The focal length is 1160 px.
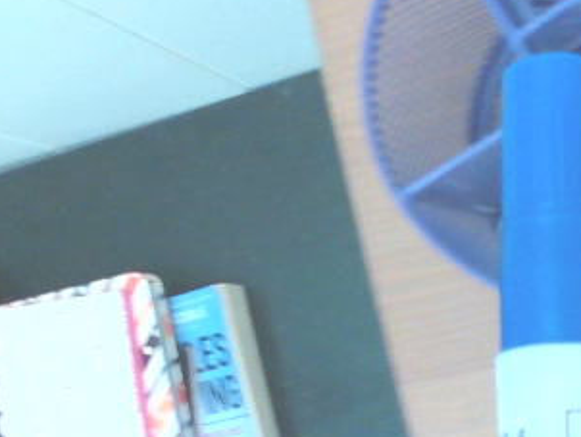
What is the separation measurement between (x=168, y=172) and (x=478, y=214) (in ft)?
1.486

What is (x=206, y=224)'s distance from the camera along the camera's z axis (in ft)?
2.455

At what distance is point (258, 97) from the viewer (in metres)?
0.739

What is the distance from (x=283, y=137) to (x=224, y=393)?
16.3 centimetres

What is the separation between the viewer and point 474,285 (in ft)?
1.232

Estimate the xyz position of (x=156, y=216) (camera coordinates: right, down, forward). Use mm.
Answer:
(-87, -1, 762)

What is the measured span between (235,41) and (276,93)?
9.0 cm

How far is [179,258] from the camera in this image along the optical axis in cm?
75.4

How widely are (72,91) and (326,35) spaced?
0.313m

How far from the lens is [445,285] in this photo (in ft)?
1.243

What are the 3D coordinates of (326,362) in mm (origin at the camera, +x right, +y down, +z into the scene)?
(22, 89, 712)

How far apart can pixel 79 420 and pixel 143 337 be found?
0.067 metres

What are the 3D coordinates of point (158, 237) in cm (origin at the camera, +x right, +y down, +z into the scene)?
(-8.6, 1.3, 76.1)

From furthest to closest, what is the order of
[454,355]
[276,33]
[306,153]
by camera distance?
[306,153] → [276,33] → [454,355]

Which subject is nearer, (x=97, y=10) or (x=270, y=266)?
(x=97, y=10)

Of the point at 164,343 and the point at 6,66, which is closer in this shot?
the point at 6,66

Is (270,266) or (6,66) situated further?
(270,266)

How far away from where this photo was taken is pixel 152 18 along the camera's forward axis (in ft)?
1.944

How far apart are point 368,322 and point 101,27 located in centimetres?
23.9

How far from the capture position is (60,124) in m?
0.740

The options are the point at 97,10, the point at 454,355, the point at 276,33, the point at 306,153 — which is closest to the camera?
the point at 454,355

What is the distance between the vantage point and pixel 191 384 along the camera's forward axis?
2.322ft

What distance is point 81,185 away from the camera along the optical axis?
78.6cm
